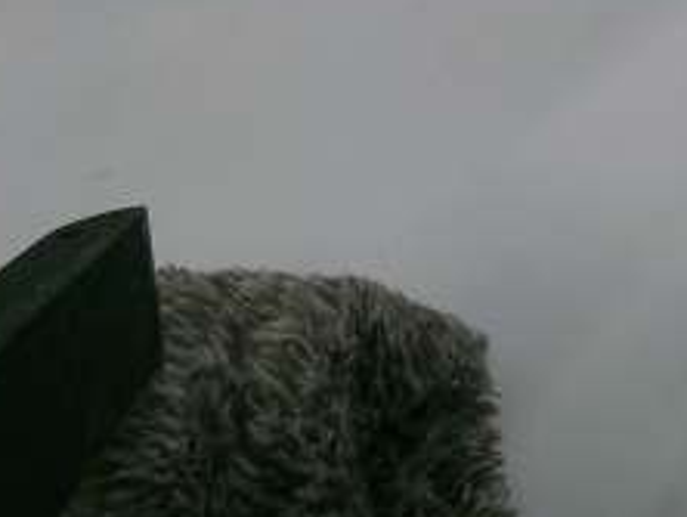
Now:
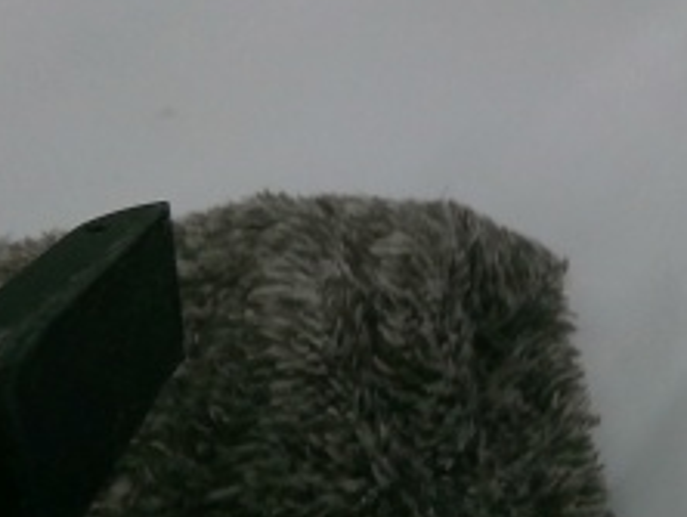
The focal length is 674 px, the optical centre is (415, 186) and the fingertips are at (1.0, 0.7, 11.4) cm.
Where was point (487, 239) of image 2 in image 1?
[392, 318]
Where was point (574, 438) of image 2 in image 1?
out of view
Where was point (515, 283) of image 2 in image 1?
[422, 365]
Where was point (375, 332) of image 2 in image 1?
[243, 430]
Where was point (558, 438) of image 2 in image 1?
out of view
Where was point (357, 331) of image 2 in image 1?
[221, 429]
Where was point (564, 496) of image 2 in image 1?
out of view
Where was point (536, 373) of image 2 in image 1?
[450, 461]
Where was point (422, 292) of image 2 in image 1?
[297, 384]
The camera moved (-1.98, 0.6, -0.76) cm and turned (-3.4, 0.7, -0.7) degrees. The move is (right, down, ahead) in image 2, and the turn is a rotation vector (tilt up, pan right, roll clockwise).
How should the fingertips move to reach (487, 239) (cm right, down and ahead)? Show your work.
Match in image 1: (392, 318)
Lens distortion: small
Without the rotation = (392, 318) rotated by (3.4, -0.7, 0.7) degrees = (383, 277)
Parallax in x = 383 - 487 = -104 px
Pixels from centre = 383 - 415 = -32 px
Depth = (focal length * move right - pixels from centre * move ahead) / parallax = (674 * (-1.98) - (-32) * (-0.76)) / (-104) = (-1334.52 - 24.32) / (-104) = -1358.84 / (-104) = 13.1 cm
Right of the camera = (x - centre x) * depth / focal length = (487 - 415) * 13.1 / 674 = 1.4 cm
Down from the camera = (y - centre y) * depth / focal length = (239 - 186) * 13.1 / 674 = 1.0 cm
From the fingertips = (right, down, depth) - fingertips = (1.4, 1.0, 13.1) - (1.0, 0.7, 11.4) = (0.4, 0.3, 1.7) cm
Between the fingers? maybe
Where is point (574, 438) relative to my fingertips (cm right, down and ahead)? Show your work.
Match in image 1: out of view, so can't triangulate
Depth: about 12.7 cm
Right of the camera = (x - centre x) * depth / focal length = (574 - 415) * 12.7 / 674 = 3.0 cm
Down from the camera = (y - centre y) * depth / focal length = (438 - 186) * 12.7 / 674 = 4.7 cm
From the fingertips = (right, down, depth) - fingertips = (3.0, 4.7, 12.7) - (1.0, 0.7, 11.4) = (2.0, 4.0, 1.3) cm
Between the fingers? no
